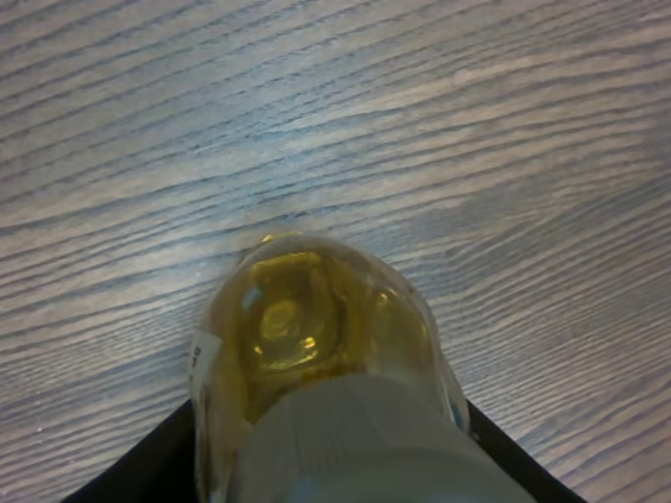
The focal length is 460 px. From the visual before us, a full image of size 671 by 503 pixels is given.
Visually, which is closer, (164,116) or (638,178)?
(164,116)

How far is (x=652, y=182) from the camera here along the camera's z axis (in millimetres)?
214

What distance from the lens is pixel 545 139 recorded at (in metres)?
0.206

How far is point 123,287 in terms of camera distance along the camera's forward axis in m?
0.182

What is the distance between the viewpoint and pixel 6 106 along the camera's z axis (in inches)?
6.85

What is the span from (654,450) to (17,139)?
1.036ft

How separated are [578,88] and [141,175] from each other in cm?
19.6

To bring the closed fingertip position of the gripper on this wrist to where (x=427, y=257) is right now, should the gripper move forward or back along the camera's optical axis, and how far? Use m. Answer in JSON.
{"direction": "forward", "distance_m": 0.105}

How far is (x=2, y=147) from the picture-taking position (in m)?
0.174

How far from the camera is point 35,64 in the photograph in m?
0.175

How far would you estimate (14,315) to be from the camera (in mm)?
177

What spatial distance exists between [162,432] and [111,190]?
5.36 inches

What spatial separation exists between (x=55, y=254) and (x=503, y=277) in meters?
0.190

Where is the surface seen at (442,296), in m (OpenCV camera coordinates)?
(0.047, 0.020, 0.202)

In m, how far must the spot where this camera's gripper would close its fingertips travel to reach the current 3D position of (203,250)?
0.111

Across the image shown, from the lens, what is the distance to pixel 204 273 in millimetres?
187

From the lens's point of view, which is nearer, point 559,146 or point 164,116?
point 164,116

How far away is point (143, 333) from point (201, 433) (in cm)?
12.0

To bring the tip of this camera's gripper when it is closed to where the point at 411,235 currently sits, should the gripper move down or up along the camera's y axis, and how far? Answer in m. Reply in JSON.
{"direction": "up", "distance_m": 0.041}

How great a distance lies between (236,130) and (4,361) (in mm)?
130

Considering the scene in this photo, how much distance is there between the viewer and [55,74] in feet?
0.578

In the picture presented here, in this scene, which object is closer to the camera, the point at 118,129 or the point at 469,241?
the point at 118,129

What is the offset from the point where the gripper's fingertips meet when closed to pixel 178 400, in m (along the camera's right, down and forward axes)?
(-0.063, 0.028, 0.092)

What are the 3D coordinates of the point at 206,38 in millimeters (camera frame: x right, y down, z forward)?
(-53, -87, 184)

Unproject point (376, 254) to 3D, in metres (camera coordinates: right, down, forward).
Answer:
(0.018, 0.002, 0.197)
